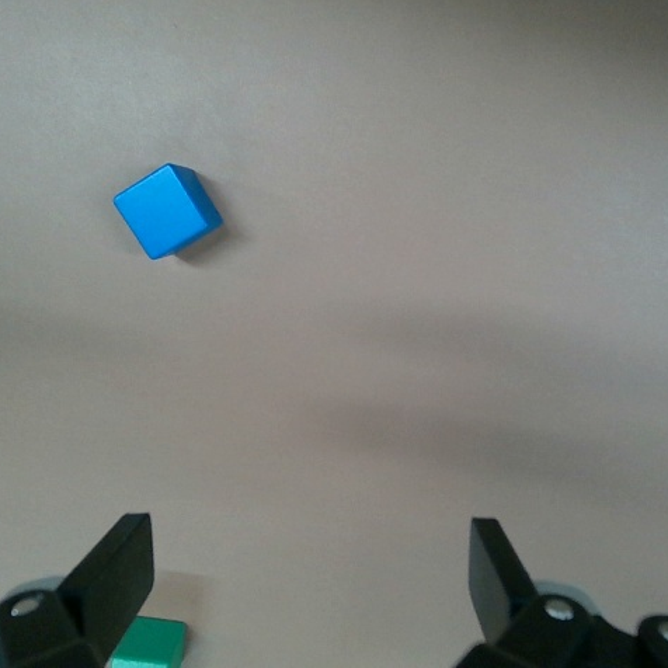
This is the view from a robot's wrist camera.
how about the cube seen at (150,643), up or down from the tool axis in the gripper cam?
Down
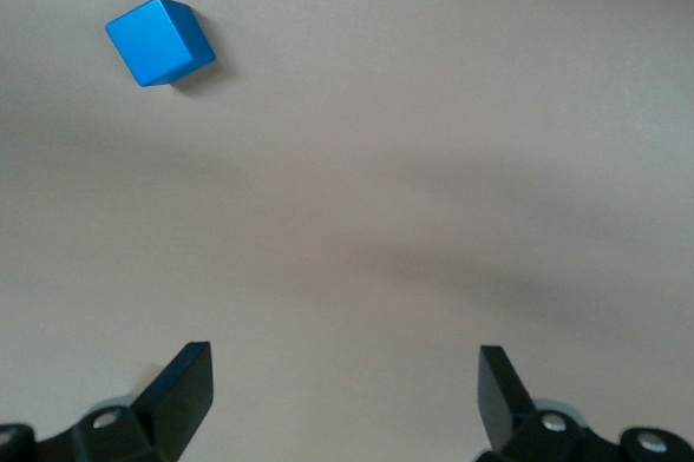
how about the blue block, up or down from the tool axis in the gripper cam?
Up
